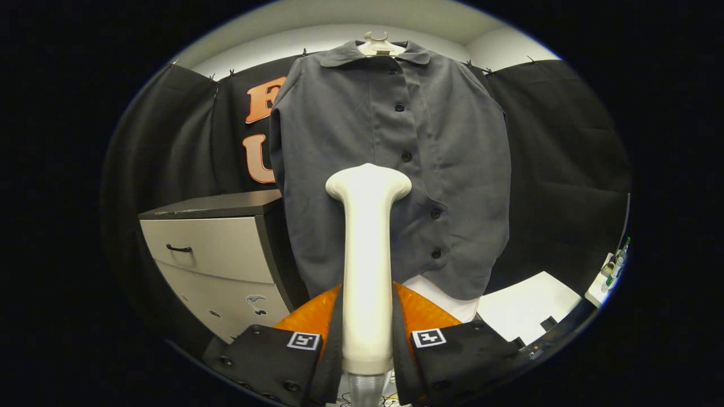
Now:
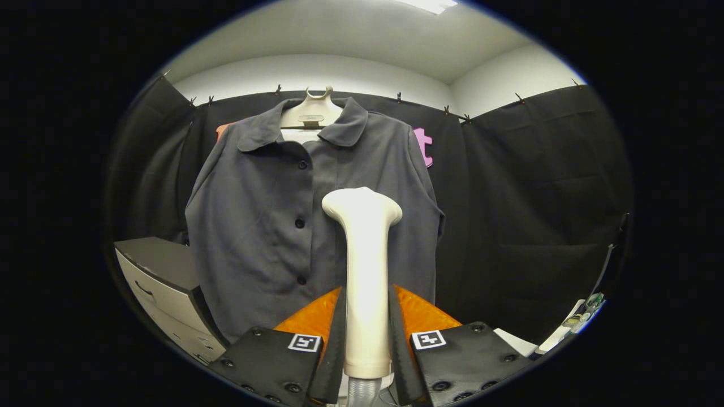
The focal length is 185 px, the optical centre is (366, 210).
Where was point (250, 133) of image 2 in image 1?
[330, 58]
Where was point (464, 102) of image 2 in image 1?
[482, 59]
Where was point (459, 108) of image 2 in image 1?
[479, 63]
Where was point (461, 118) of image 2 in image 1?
[484, 71]
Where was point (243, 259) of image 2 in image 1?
[342, 148]
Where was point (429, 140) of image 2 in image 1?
hidden
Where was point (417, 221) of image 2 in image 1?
[489, 117]
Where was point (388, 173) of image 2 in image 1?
[457, 85]
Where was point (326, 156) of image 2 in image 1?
[407, 69]
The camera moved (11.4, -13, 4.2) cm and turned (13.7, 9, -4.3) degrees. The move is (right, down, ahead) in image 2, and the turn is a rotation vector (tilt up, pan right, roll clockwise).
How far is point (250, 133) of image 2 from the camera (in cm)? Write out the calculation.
In image 1: (330, 58)
Lens distortion: too large to triangulate
Estimated depth ≈ 25.0 cm
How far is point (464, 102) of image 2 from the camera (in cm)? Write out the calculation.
In image 1: (482, 59)
Lens distortion: too large to triangulate
Estimated depth ≈ 128.8 cm
